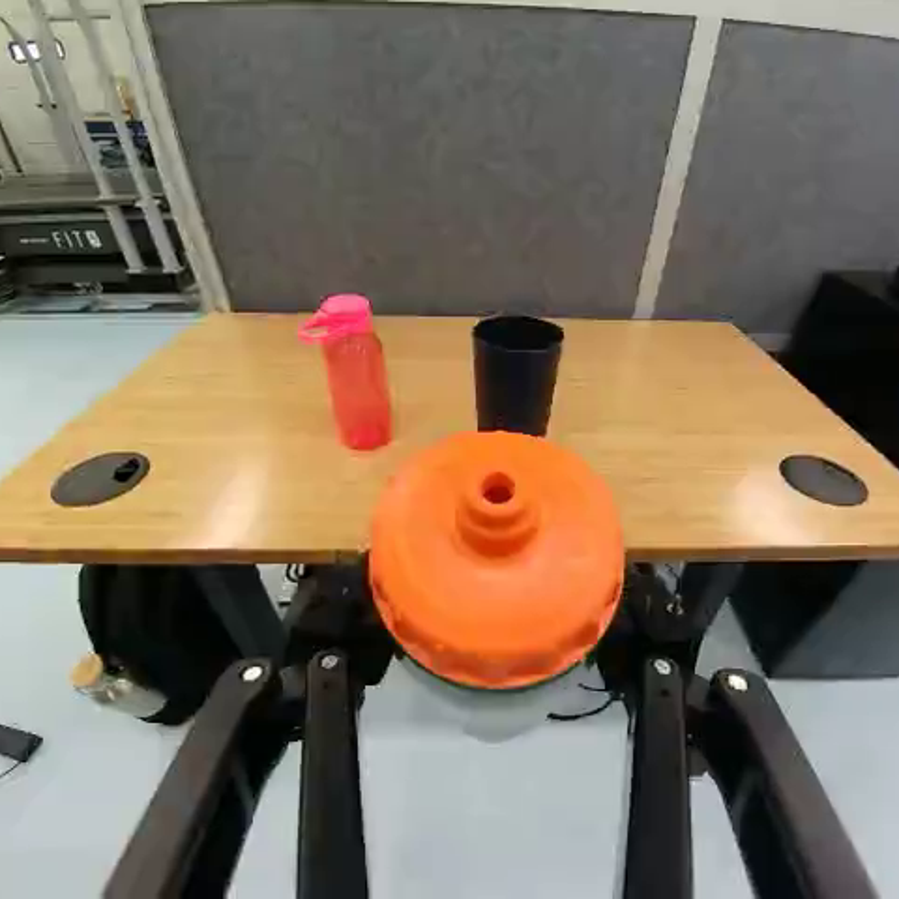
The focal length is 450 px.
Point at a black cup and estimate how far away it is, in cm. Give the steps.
Location: (517, 383)
Endpoints: (474, 369), (556, 378)
Span in pixels = sqrt((556 - 474)^2 + (378 - 369)^2) = 82 px
Physical span: about 8.0 cm
Depth = focal length * physical span / span in pixels = 450 * 8.0 / 82 = 43.9 cm
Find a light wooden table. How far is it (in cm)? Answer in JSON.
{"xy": [235, 441], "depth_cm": 56.4}
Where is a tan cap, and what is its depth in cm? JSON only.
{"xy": [88, 671], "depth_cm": 76.7}
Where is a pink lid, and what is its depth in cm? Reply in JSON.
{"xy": [343, 313], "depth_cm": 46.0}
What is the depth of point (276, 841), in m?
0.789
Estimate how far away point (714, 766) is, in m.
0.114
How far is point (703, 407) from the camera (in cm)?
66.1
